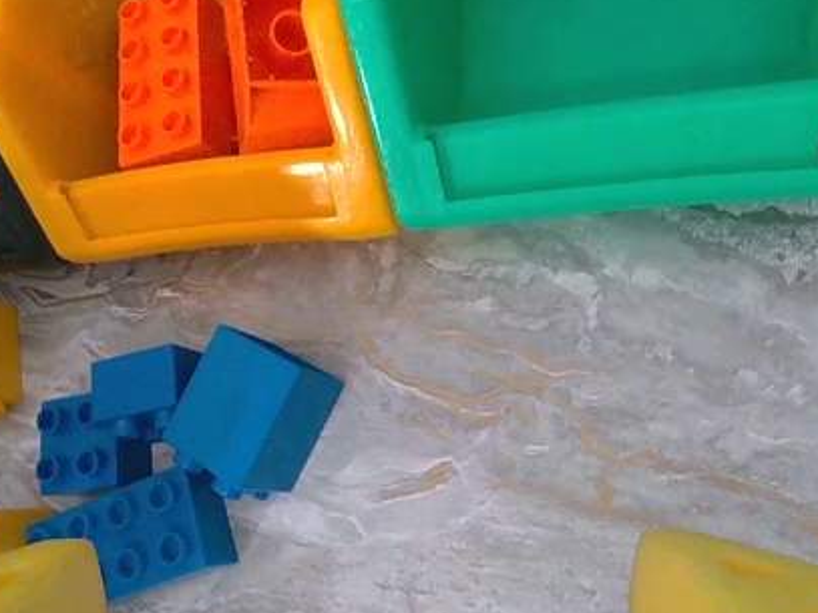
Left or right: which lateral move takes the gripper away from the green bin at [658, 15]?
Answer:
left
Going by the image alone, is the green bin at [658, 15] on the right or the left of the blue bricks at [246, 406]?
Answer:
right
Considering only vertical motion in the image, which direction moves the gripper away from the green bin at [658, 15]?
Answer:
down
which way does the blue bricks at [246, 406] move in the image to get to the green bin at [658, 15], up or down?
Answer:
up
